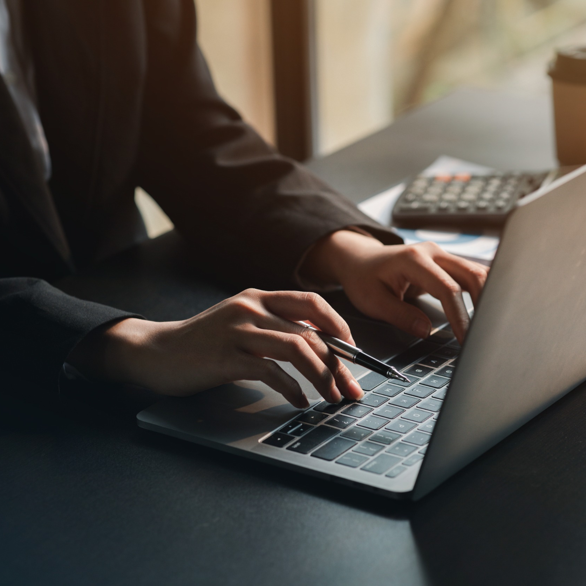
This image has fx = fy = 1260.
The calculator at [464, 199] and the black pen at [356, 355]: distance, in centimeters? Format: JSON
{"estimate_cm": 35.5}

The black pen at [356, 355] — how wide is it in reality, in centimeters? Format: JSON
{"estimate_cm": 1.0}

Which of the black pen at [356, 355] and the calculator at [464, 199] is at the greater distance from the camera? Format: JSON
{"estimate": "calculator"}

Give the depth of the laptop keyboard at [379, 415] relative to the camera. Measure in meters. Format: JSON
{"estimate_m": 0.847}

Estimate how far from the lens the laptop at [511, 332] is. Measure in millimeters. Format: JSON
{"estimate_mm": 747}

